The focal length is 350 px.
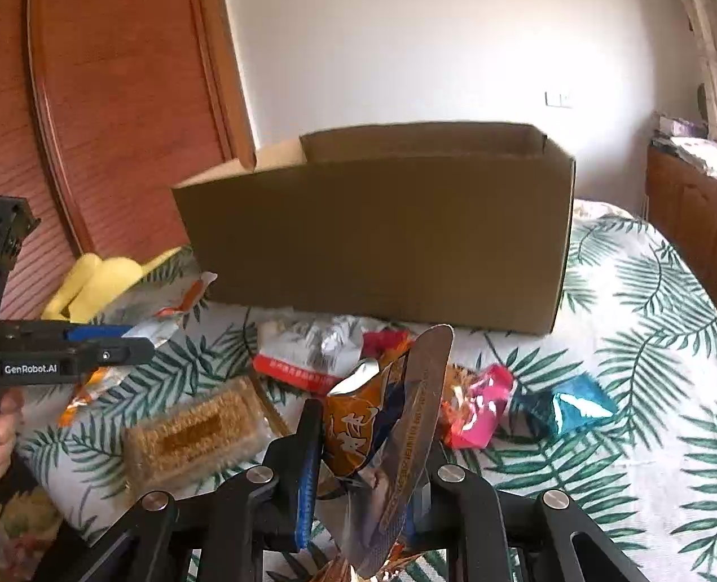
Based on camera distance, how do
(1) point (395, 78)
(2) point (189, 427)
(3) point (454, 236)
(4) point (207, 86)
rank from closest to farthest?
(2) point (189, 427)
(3) point (454, 236)
(4) point (207, 86)
(1) point (395, 78)

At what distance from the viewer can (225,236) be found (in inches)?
10.60

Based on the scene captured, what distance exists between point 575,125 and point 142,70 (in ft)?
6.826

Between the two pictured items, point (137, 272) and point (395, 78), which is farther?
point (395, 78)

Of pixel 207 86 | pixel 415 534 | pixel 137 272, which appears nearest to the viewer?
pixel 415 534

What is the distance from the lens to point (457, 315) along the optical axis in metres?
0.235

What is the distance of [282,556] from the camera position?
0.118 metres

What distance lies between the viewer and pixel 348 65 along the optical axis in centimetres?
178.0

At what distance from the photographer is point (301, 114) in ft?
6.703

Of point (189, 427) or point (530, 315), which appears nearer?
point (189, 427)

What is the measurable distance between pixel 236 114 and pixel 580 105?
211.0 centimetres

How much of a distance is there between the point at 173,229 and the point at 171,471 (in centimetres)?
104.5

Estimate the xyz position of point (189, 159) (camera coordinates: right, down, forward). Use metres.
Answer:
(-0.581, -0.471, 1.047)

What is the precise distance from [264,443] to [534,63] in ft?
7.004

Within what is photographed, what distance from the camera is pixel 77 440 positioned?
181 mm

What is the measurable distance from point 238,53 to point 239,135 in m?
0.641

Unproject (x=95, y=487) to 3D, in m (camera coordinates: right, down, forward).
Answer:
(-0.168, 0.120, 0.145)

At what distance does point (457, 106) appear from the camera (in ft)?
5.731

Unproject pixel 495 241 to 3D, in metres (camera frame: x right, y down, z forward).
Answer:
(0.081, -0.030, 0.195)

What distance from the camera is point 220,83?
1.104 m

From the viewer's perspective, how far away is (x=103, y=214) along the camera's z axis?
74.7 cm

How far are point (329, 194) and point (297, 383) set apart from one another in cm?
12.0
